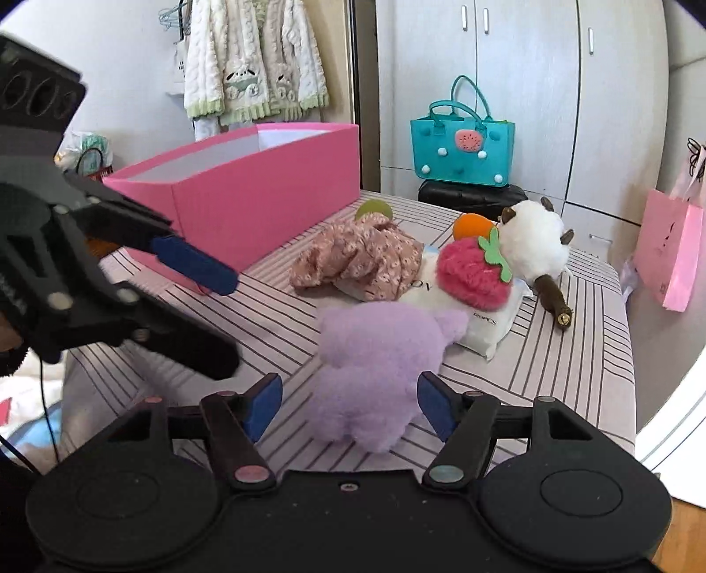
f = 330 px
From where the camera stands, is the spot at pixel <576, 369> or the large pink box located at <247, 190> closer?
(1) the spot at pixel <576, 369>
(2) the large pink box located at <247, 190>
1
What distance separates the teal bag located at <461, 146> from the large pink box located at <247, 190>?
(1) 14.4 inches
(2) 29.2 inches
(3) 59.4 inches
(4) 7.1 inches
2
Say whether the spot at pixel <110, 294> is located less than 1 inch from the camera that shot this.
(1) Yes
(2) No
2
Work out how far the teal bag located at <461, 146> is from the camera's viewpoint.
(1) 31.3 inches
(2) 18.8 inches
1
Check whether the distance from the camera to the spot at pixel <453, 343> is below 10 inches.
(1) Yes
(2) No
1
